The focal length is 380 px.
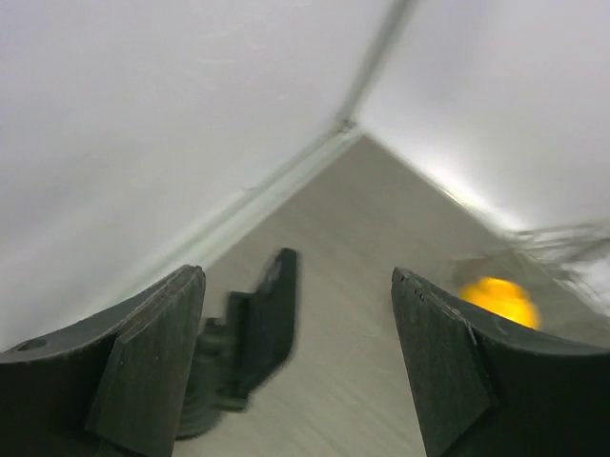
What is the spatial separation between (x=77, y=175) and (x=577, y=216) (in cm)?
80.2

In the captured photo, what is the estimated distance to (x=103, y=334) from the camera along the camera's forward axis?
80 mm

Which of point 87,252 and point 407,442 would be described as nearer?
point 87,252

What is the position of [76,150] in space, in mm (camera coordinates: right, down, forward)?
(-188, -65, 304)

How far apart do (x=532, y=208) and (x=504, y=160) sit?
114 millimetres

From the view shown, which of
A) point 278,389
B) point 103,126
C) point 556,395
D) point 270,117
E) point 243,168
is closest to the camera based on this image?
point 556,395

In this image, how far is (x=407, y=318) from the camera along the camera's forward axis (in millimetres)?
128

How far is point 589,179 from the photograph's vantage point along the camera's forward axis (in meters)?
0.65

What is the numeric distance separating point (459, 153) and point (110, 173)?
0.65 meters

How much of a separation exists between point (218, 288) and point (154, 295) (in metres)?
0.42

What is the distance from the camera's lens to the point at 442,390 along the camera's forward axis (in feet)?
0.32

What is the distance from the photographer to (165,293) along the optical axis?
0.369ft

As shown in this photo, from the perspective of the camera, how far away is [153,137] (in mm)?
371

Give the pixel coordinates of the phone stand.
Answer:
[212, 387]

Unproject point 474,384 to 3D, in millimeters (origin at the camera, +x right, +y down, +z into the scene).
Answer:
(36, 33, 80)

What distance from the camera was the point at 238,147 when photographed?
0.54 m

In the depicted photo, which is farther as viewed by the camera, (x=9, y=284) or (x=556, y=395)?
(x=9, y=284)

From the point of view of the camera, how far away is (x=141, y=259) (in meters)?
0.53
